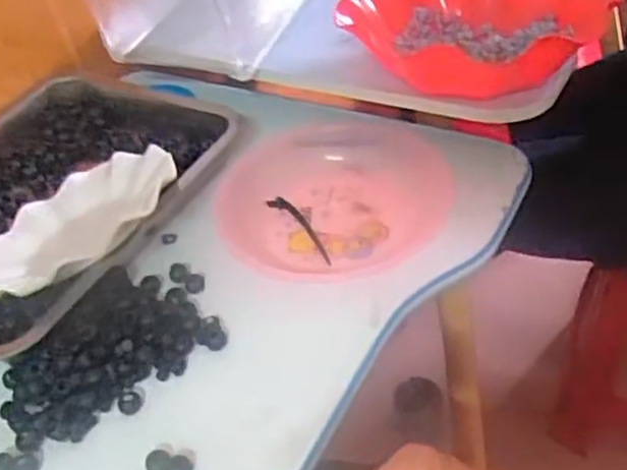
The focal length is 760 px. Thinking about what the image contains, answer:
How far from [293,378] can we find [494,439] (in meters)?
0.783

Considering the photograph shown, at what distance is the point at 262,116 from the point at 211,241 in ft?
0.596

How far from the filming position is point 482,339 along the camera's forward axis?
1.167 m

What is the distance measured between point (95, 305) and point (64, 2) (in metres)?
0.369

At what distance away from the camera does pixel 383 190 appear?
64.8 cm

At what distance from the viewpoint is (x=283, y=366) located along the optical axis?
1.763 feet

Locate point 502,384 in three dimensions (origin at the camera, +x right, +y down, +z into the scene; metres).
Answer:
(0.297, 0.234, 1.195)

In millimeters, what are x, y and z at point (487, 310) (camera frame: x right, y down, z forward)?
(264, 115, 1148)

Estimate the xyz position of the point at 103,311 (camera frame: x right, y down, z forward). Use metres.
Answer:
(-0.155, 0.056, 0.565)

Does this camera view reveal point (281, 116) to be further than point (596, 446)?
No

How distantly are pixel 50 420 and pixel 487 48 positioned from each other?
18.04 inches

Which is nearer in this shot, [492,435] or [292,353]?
[292,353]

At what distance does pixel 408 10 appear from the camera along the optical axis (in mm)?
716

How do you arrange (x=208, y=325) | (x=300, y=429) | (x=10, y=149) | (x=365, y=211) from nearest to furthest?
(x=300, y=429), (x=208, y=325), (x=365, y=211), (x=10, y=149)

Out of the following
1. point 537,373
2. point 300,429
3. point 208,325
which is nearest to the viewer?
point 300,429

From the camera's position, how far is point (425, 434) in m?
0.903

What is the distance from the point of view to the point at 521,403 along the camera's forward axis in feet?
3.965

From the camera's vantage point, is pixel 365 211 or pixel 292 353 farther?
pixel 365 211

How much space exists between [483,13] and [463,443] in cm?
49.9

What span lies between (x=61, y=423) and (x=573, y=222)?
1.873 ft

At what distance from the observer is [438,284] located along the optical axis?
573mm

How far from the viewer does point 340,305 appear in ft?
1.802

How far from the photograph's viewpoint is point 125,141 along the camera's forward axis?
0.743 metres
